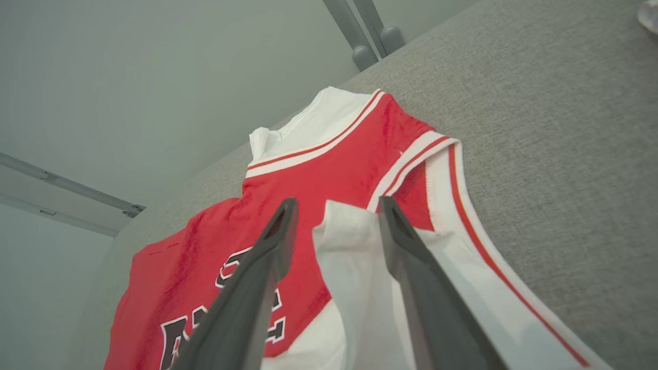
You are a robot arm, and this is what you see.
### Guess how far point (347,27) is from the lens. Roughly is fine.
roughly 51 centimetres

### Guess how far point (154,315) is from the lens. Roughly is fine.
roughly 25 centimetres

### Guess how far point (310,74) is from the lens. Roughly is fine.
roughly 58 centimetres

